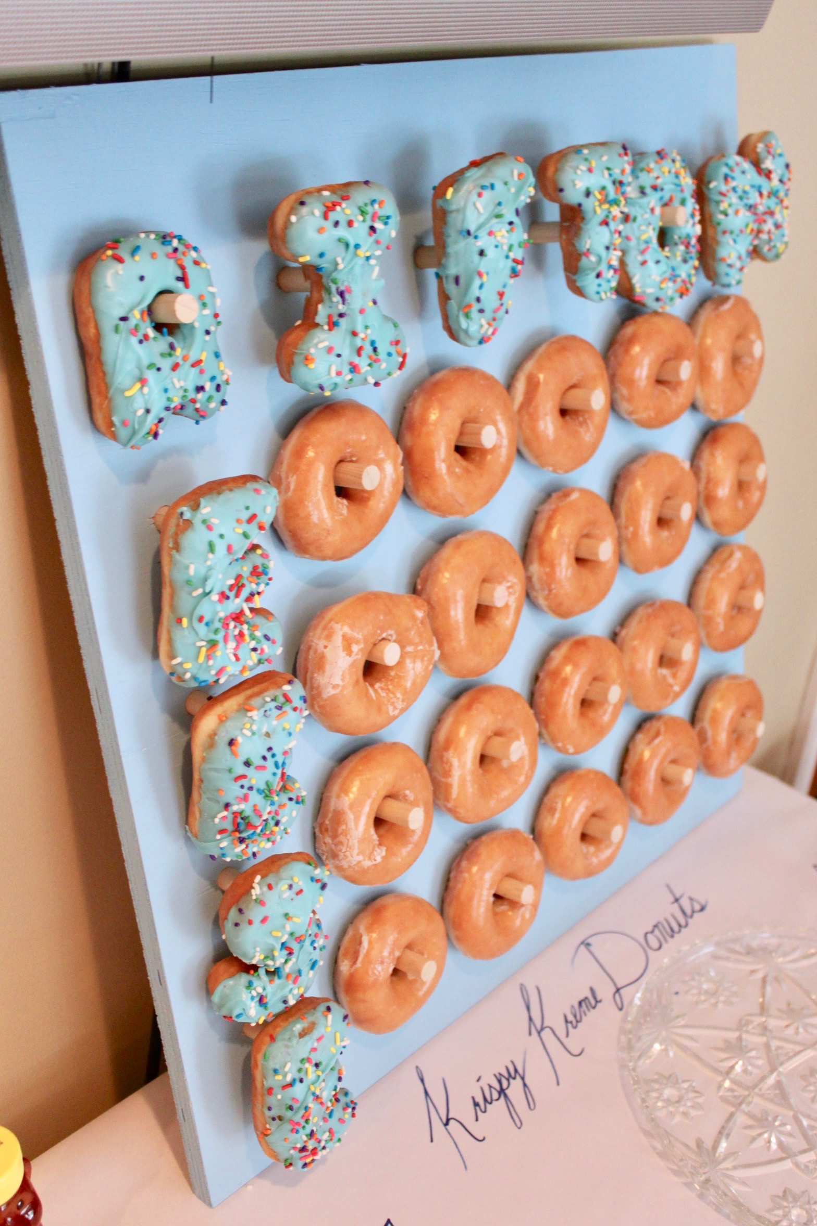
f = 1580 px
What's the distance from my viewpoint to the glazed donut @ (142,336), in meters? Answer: 0.821 meters
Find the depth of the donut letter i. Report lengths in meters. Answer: 0.881 meters
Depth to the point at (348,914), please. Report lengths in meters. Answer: 1.048 meters
